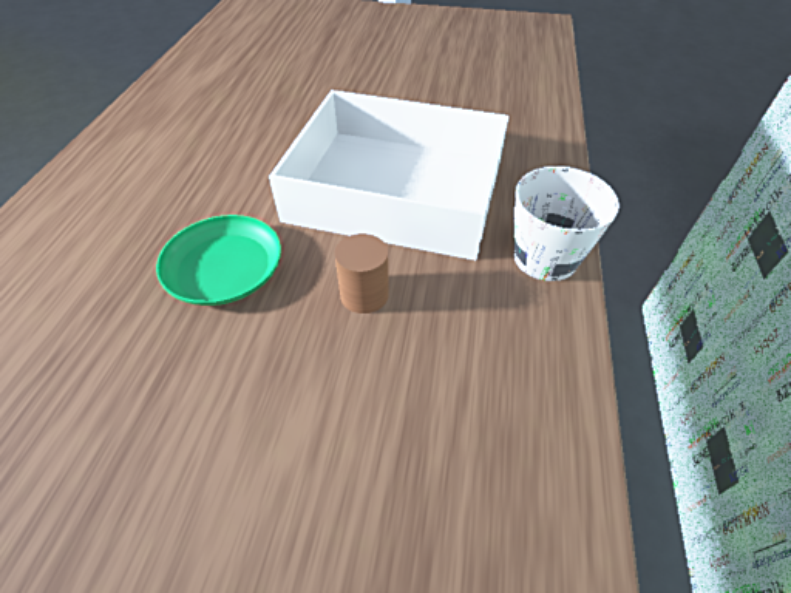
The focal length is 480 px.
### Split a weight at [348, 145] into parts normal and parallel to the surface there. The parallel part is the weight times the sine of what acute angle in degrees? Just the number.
0

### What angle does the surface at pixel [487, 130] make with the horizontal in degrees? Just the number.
90

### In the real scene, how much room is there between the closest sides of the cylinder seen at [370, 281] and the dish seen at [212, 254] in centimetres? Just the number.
5

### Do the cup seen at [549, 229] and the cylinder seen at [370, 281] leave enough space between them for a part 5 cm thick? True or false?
True.

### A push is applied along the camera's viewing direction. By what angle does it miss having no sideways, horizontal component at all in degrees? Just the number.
39

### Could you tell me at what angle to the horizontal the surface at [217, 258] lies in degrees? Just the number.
0

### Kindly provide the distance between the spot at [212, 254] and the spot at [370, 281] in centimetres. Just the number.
15

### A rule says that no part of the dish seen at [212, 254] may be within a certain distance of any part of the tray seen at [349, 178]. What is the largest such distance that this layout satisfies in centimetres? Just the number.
2

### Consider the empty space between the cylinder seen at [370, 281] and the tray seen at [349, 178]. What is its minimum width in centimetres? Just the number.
4

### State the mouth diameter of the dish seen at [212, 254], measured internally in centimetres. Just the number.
9

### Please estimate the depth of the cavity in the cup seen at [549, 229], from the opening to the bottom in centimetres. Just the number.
6

